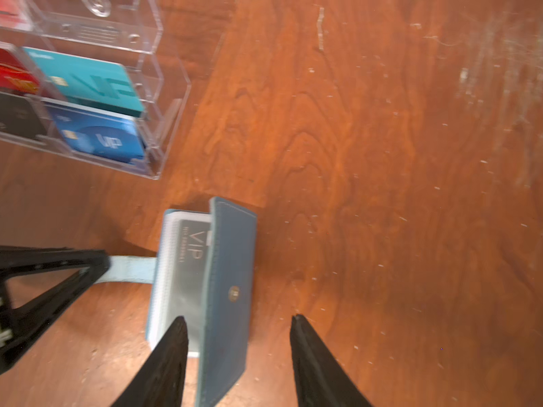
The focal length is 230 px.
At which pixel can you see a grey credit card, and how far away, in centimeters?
(189, 260), 17.0 centimeters

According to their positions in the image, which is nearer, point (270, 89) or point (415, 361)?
point (415, 361)

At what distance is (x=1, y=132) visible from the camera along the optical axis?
19.6 cm

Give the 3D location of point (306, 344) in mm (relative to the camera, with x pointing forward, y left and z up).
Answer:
(82, -11, -45)

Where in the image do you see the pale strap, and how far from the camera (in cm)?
[131,270], 18.4 cm

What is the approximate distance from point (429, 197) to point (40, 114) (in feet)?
1.138

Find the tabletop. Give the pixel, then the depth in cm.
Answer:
(385, 176), 22.2 cm

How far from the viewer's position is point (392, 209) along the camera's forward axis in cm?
21.7

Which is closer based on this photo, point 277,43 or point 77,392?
point 77,392

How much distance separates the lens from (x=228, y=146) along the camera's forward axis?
22.1 cm

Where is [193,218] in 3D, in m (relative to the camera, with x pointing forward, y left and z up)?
(0.176, 0.063, -0.011)

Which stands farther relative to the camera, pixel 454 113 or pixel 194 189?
pixel 454 113

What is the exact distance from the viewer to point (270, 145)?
8.78 inches

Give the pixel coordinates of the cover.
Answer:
(229,268)

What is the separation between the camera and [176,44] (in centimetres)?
24.1

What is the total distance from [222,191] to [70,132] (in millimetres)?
146

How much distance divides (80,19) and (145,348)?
25.5 centimetres

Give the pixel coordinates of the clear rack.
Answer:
(169, 105)

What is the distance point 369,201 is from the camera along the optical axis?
21.7 centimetres

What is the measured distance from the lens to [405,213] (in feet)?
0.711

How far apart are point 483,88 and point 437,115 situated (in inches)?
2.03

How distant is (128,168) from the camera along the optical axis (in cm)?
20.2
